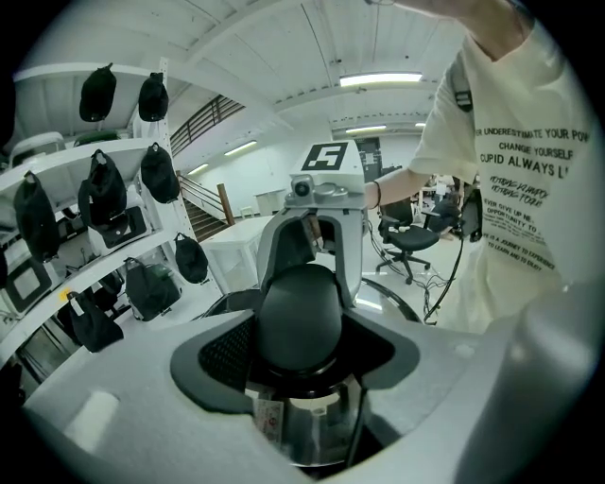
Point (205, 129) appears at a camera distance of 10 feet.
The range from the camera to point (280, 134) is 12 feet.
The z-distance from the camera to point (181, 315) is 2 feet.
